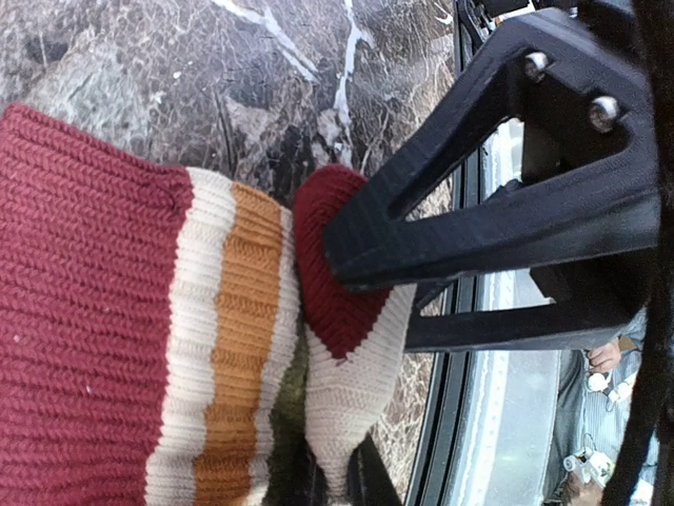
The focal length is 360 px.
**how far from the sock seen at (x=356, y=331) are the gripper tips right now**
~3.7 cm

